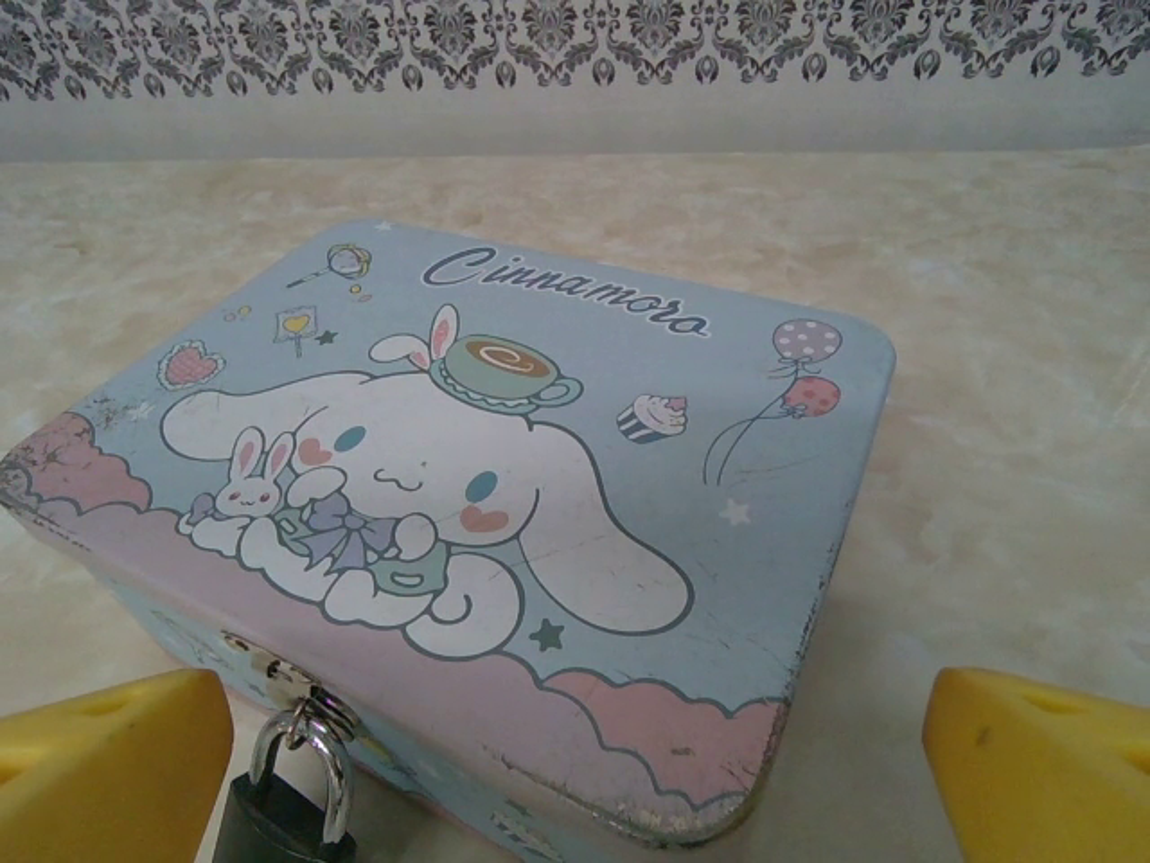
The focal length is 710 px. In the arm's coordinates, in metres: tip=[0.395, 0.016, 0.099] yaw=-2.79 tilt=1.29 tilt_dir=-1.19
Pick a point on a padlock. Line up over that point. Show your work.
Padlock: at (288, 802)
Going straight down, the gripper lands at: (588, 754)
Gap right in the picture ≈ -0.066 m
Gap up in the picture ≈ 0.012 m, after correcting for the viewing angle (in raw pixels, the point is below the landing spot)
Picture right, in the arm's axes = (cos(yaw), sin(yaw)) = (cos(-2.79), sin(-2.79)) = (-0.939, -0.344)
Picture up, in the arm's axes = (-sin(yaw), cos(yaw)) = (0.344, -0.939)
Move = gap right × picture right + gap up × picture up = -0.066 × (-0.939, -0.344) + 0.012 × (0.344, -0.939) = (0.066, 0.011) m
Target = tip + move = (0.395, 0.016) + (0.066, 0.011) = (0.461, 0.027) m
Distance to move = √(0.066² + 0.011²) = 0.067 m
Already lined up (within 0.02 m)? 0.067 ≥ 0.02, so no
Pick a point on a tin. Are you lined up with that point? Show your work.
Tin: at (541, 488)
Going straight down, the gripper lands at: (588, 754)
Gap right in the picture ≈ -0.008 m
Gap up in the picture ≈ 0.052 m
Picture right, in the arm's axes = (cos(yaw), sin(yaw)) = (cos(-2.79), sin(-2.79)) = (-0.939, -0.344)
Picture up, in the arm's axes = (-sin(yaw), cos(yaw)) = (0.344, -0.939)
Move = gap right × picture right + gap up × picture up = -0.008 × (-0.939, -0.344) + 0.052 × (0.344, -0.939) = (0.025, -0.046) m
Target = tip + move = (0.395, 0.016) + (0.025, -0.046) = (0.420, -0.030) m
Distance to move = √(0.025² + (-0.046)²) = 0.052 m
Lined up (within 0.02 m)? 0.052 ≥ 0.02, so no
